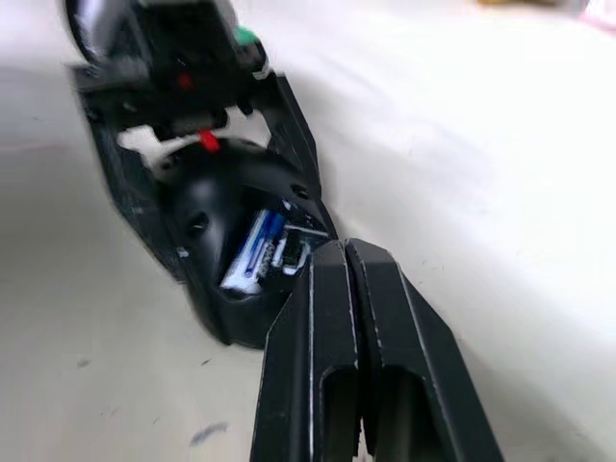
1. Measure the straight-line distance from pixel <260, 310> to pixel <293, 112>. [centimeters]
9.4 cm
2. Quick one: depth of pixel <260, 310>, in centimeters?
12.0 cm
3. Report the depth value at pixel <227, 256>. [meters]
0.126 m
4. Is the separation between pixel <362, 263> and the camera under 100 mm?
yes
